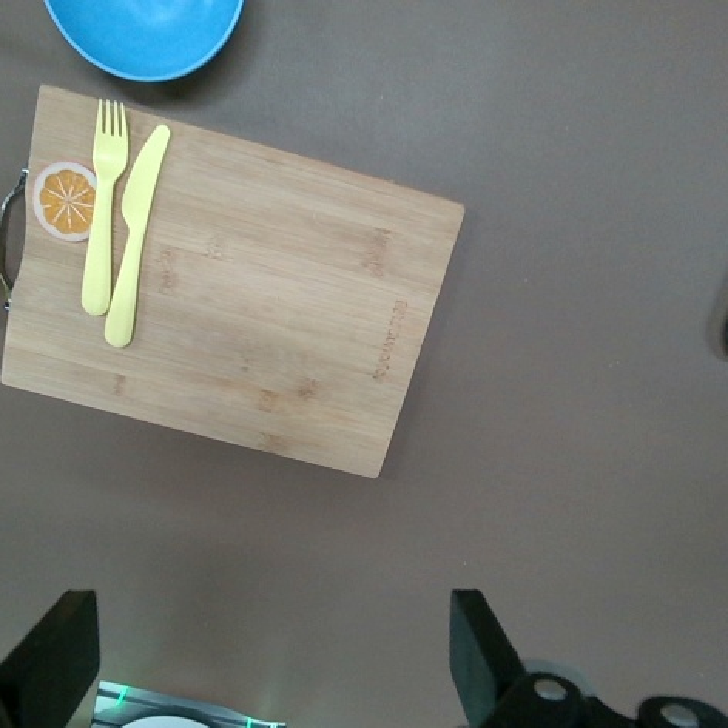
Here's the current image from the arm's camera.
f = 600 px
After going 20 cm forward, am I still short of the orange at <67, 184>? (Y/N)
Y
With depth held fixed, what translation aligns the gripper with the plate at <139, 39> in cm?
left: 11.3 cm and up: 27.7 cm
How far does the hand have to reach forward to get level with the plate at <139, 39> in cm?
28.0 cm
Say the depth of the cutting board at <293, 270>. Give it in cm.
46.8 cm
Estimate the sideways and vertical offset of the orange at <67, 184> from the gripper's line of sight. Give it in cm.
left: 17.5 cm and up: 18.1 cm
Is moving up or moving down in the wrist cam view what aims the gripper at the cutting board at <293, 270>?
up
